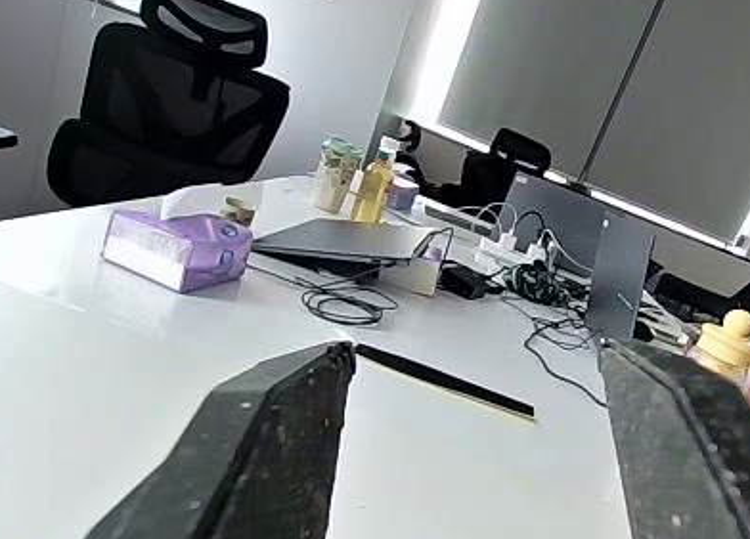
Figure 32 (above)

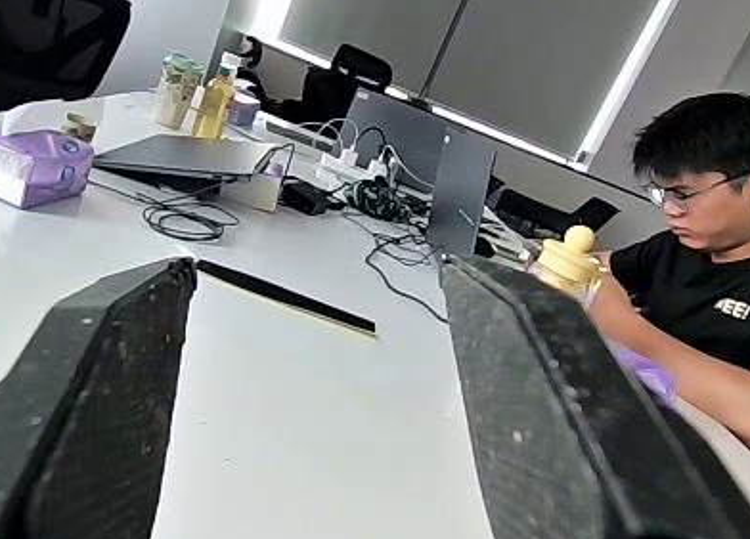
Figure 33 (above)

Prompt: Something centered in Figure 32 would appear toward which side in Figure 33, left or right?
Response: Left.

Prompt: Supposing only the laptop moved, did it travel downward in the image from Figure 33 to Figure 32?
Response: Yes.

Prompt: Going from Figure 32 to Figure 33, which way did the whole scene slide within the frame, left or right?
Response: Left.

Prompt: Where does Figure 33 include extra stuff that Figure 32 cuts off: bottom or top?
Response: Bottom.

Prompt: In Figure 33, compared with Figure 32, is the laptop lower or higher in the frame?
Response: Higher.

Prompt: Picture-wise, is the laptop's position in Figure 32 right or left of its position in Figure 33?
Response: Right.

